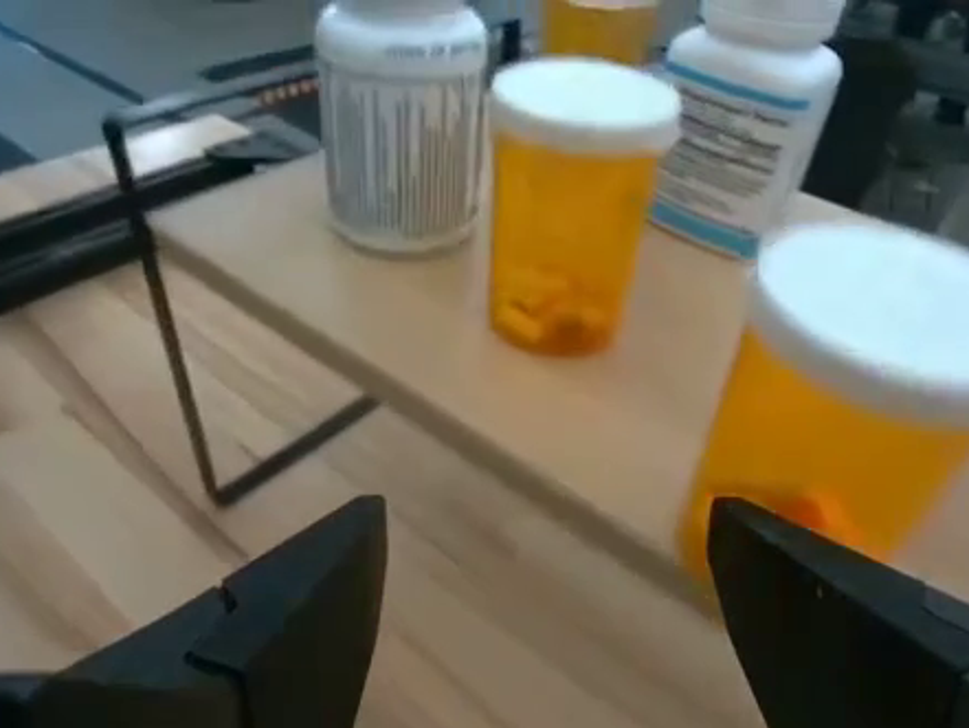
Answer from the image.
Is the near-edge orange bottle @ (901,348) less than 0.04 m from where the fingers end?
no
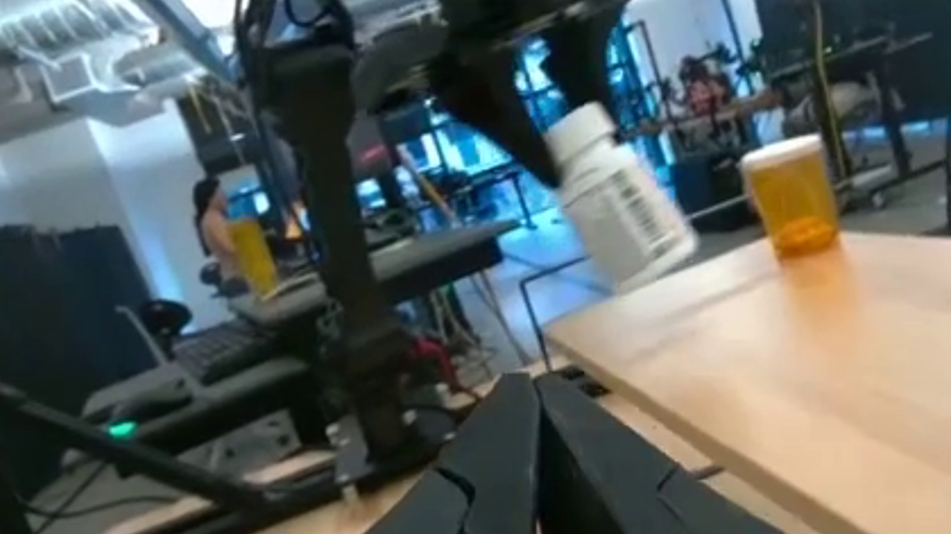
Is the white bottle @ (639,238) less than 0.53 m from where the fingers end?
yes
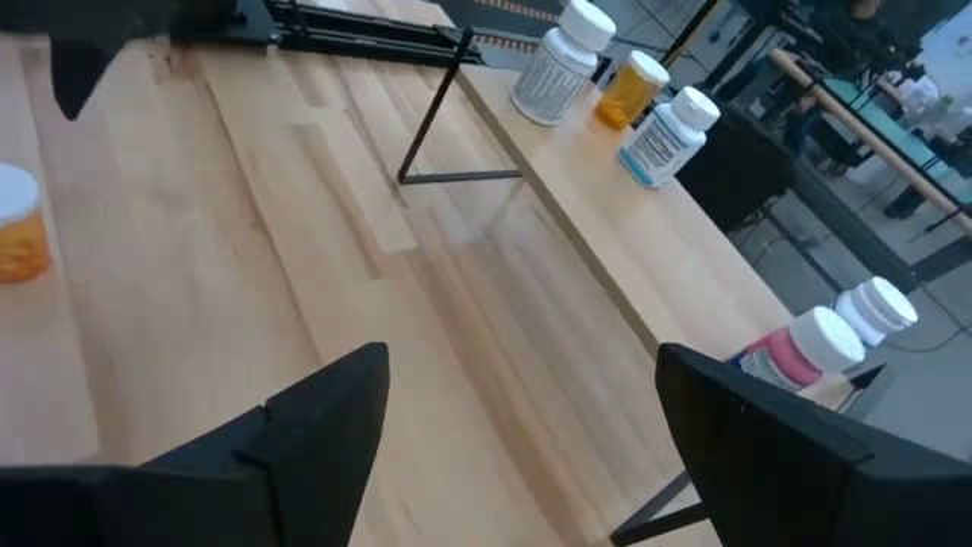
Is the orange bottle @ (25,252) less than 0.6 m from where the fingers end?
yes
